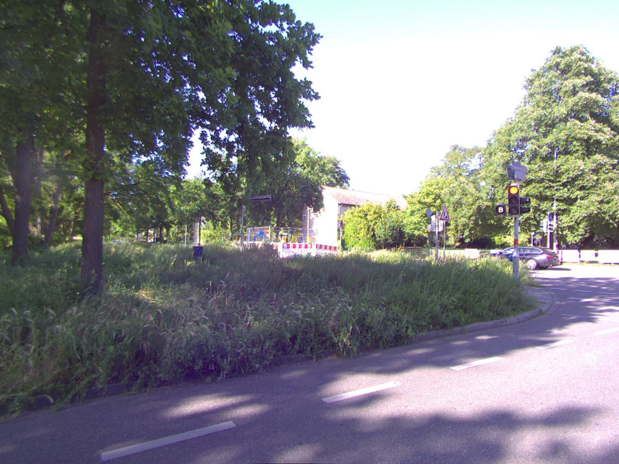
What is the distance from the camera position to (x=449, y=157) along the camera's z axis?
5802 cm

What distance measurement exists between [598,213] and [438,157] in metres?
35.0

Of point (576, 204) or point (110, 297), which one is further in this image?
point (576, 204)

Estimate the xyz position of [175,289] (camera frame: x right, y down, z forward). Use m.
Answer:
(-2.49, 1.02, 6.93)

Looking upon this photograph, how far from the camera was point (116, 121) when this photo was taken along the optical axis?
516cm

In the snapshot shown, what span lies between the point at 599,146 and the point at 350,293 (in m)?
31.3

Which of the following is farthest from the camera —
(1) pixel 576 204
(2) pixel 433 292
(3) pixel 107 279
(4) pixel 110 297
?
(1) pixel 576 204

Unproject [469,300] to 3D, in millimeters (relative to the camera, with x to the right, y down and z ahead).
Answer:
(3092, 1275, 7493)

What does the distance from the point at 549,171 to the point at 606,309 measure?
24.0m

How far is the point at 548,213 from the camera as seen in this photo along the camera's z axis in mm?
28414

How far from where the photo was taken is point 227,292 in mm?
6449

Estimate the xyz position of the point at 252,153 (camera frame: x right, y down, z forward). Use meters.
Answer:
(-1.07, -1.40, 7.03)

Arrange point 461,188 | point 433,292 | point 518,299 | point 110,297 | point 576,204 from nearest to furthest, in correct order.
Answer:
point 110,297 < point 433,292 < point 518,299 < point 576,204 < point 461,188

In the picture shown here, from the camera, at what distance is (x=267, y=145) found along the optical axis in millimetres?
6006

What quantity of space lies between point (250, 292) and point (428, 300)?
3.15 metres

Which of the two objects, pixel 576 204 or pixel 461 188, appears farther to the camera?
pixel 461 188

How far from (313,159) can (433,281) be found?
2566 centimetres

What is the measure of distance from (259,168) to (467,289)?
4744 millimetres

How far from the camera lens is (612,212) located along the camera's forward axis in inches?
988

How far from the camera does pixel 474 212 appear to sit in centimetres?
3247

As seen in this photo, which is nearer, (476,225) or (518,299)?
(518,299)

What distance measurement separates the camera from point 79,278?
529cm

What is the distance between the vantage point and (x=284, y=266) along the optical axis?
8.85m
